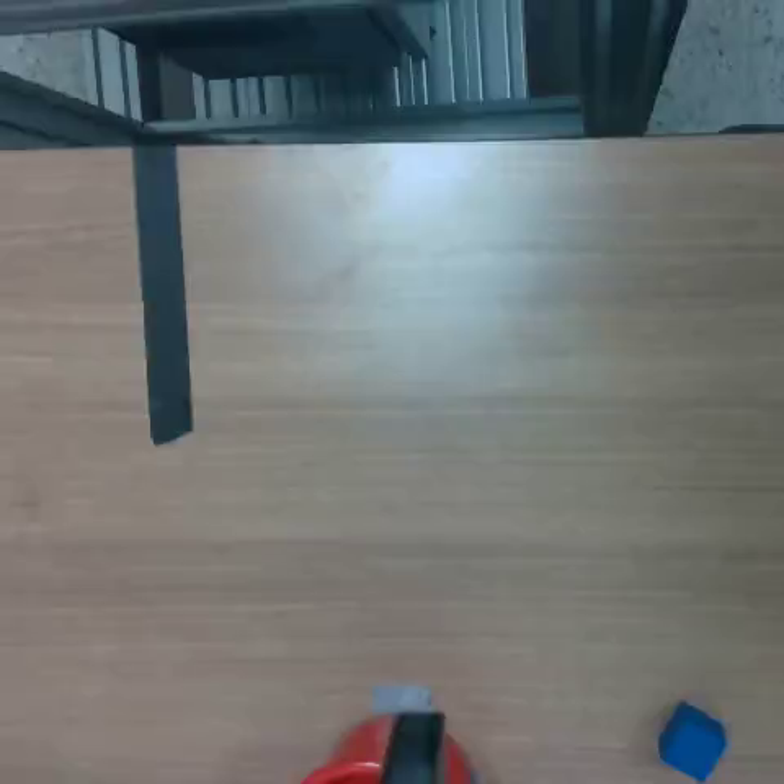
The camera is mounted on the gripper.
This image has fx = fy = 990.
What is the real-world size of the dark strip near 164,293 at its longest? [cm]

15.7 cm

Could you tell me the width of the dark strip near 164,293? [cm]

2.4 cm

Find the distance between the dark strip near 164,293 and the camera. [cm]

53.4 cm

